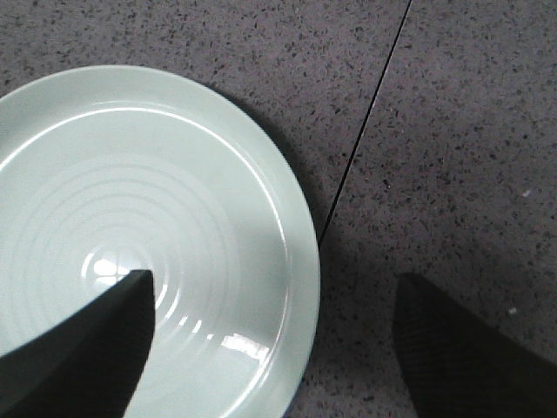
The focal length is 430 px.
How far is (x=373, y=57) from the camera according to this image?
0.22 meters

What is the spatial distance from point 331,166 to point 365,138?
2.2cm

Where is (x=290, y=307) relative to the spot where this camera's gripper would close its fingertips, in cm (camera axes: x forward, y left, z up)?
(7.2, -0.5, -2.0)

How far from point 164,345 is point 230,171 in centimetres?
8.4

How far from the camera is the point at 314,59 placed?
215 millimetres

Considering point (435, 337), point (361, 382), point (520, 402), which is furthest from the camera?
point (361, 382)

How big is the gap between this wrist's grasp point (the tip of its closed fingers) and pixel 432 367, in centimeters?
4.2

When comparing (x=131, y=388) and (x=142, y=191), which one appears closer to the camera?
(x=131, y=388)

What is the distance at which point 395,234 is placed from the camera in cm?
20.3

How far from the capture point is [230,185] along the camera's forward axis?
203 millimetres

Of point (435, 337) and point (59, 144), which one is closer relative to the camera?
point (435, 337)

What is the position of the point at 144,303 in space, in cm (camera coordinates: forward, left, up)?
(11.0, 3.4, -2.8)

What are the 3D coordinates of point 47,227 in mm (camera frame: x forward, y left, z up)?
(200, 106, -15)

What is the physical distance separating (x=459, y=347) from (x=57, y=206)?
182 millimetres

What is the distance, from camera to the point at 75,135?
21.0 cm

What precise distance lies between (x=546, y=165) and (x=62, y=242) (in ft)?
0.77

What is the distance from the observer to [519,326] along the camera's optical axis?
0.20 m

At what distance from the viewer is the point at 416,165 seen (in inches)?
8.05

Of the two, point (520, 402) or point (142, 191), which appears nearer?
point (520, 402)

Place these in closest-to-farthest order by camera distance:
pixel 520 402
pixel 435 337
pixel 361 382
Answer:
pixel 520 402 → pixel 435 337 → pixel 361 382

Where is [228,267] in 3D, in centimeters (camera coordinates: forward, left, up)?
(19.8, 2.3, -3.4)

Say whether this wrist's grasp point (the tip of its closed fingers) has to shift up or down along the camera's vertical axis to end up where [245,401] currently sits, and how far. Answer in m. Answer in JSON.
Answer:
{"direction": "down", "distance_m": 0.059}

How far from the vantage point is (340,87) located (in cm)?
21.3

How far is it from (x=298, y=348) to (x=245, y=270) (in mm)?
41

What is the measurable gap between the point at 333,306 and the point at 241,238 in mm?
54

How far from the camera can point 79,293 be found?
199 mm

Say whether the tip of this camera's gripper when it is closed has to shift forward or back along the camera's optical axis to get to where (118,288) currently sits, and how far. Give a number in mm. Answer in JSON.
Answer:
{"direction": "back", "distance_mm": 20}
